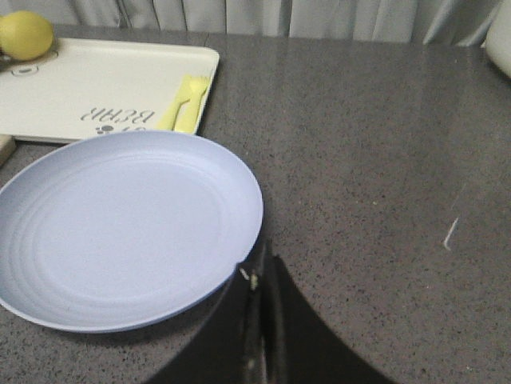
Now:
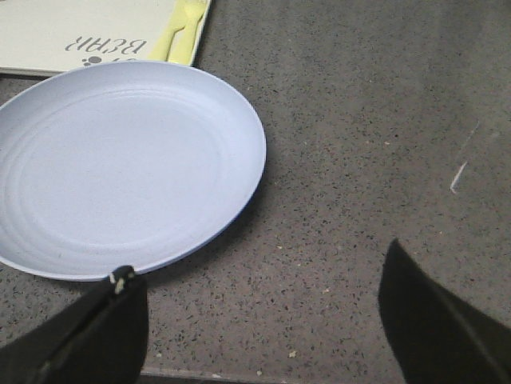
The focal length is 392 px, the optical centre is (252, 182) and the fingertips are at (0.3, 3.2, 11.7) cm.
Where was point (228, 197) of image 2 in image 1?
[228, 253]
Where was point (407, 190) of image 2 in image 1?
[395, 247]
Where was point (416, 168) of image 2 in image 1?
[402, 226]
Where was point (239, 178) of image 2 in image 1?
[238, 235]
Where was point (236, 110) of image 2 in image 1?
[236, 173]
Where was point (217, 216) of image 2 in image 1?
[217, 271]
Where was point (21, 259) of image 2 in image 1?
[33, 312]
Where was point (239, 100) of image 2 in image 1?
[239, 165]
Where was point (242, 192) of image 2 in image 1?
[241, 249]
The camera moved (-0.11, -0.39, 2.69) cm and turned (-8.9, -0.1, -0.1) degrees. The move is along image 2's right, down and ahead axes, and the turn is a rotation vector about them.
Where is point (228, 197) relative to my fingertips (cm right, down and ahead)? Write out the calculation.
In image 1: (228, 253)
Lens distortion: small
Without the rotation = (228, 253) rotated by (8.9, 0.1, 0.1) degrees = (229, 191)
Parallax in y = 191 - 197 = -6 px, too small to triangulate
Depth by eye ≈ 29.6 cm
Right of the camera = (x - centre x) × depth / focal length = (228 - 252) × 29.6 / 392 = -1.8 cm
Down from the camera = (y - centre y) × depth / focal length = (197 - 182) × 29.6 / 392 = 1.1 cm
Offset = (right, down, depth) - fingertips = (-1.8, 1.1, 29.6) - (0.3, 3.2, 11.7) = (-2.1, -2.1, 17.9) cm
Between the fingers? no
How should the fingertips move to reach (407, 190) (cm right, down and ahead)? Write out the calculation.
In image 1: (395, 247)
Lens distortion: small
Without the rotation = (395, 247) rotated by (8.9, 0.1, 0.1) degrees = (394, 186)
Parallax in x = 394 - 407 = -13 px
Pixels from centre = 394 - 252 = 142 px
Depth = (focal length × move right - pixels from centre × move ahead) / parallax = (392 × (-0.11) - 142 × 2.69) / (-13) = (-43.12 - 381.98) / (-13) = -425.1 / (-13) = 32.7 cm
Right of the camera = (x - centre x) × depth / focal length = (407 - 252) × 32.7 / 392 = 12.9 cm
Down from the camera = (y - centre y) × depth / focal length = (190 - 182) × 32.7 / 392 = 0.7 cm
Offset = (right, down, depth) - fingertips = (12.9, 0.7, 32.7) - (0.3, 3.2, 11.7) = (12.6, -2.5, 21.0) cm
Between the fingers? no
